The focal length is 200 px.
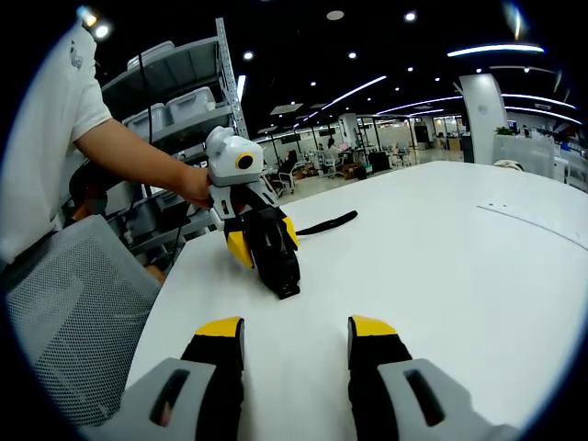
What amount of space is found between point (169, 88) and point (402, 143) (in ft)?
19.36

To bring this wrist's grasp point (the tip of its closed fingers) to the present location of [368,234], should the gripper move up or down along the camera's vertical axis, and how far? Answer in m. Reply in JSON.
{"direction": "up", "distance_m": 0.050}

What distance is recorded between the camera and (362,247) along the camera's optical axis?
246mm

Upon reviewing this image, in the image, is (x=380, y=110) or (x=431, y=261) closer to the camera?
(x=431, y=261)

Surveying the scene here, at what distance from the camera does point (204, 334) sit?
0.08 m

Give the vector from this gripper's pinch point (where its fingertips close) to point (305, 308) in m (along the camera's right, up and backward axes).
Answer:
(0.004, -0.014, -0.046)

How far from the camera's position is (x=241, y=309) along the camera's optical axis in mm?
189

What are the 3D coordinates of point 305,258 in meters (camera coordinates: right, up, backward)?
(0.011, -0.042, -0.257)

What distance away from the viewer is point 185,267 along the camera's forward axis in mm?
328

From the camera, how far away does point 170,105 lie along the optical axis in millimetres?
825

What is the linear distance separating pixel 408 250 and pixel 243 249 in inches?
7.92

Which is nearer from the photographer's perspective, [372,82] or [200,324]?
[200,324]

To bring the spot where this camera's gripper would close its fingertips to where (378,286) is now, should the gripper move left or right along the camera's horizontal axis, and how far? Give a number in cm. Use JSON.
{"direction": "right", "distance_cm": 7.5}

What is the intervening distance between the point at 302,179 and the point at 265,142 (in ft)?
5.31

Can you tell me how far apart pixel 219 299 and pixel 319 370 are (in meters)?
0.15

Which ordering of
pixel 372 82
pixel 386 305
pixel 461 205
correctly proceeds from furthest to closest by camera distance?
pixel 372 82 → pixel 461 205 → pixel 386 305

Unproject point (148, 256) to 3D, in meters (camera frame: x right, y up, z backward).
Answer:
(-1.547, -0.310, -1.575)

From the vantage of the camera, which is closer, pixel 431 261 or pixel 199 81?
pixel 431 261

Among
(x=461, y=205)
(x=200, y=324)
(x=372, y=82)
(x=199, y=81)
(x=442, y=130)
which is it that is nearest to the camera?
(x=200, y=324)

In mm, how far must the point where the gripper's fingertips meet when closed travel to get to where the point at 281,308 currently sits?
59

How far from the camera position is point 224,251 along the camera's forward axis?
0.36 metres

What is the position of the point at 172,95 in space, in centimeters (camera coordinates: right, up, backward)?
(-104.1, 110.2, -108.7)

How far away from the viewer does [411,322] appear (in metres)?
0.12

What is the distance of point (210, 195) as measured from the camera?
0.26m

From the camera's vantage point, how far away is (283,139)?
5412 millimetres

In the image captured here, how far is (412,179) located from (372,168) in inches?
164.99

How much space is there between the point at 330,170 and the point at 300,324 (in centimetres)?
530.5
